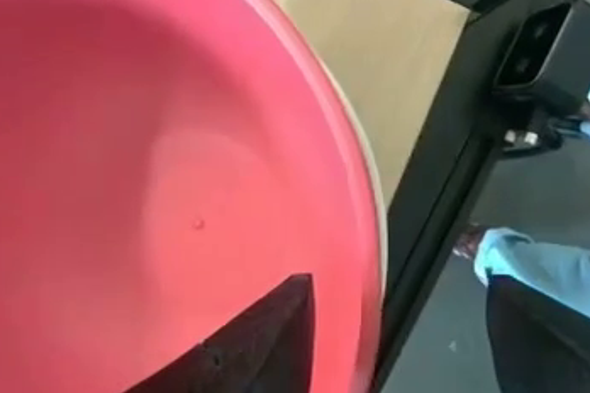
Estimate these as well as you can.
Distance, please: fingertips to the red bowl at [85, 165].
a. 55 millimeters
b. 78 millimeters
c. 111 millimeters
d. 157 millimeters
c.
